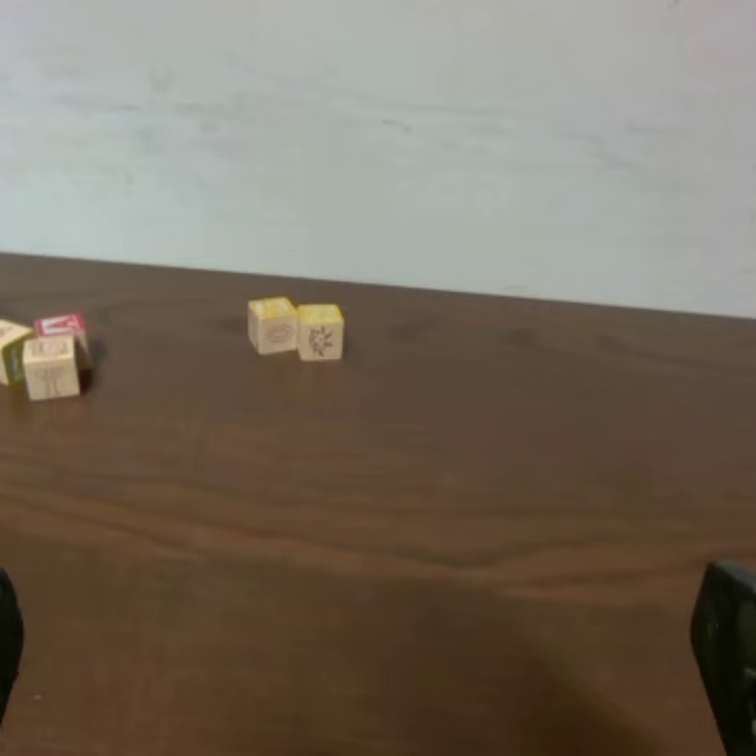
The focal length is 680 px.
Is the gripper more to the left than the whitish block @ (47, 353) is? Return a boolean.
False
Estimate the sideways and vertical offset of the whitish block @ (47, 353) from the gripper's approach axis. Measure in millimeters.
Left by 183 millimetres, down by 90 millimetres
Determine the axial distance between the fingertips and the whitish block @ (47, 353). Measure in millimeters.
~310 millimetres
